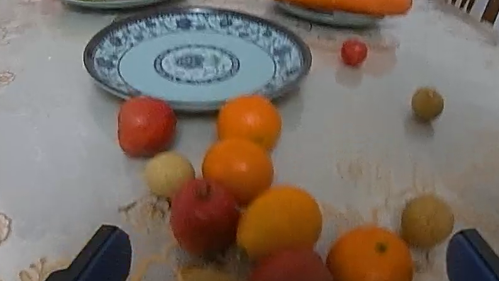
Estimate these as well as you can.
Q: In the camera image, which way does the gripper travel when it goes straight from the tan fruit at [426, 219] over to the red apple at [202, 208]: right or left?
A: Left
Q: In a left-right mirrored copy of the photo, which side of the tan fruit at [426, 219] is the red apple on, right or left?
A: Right
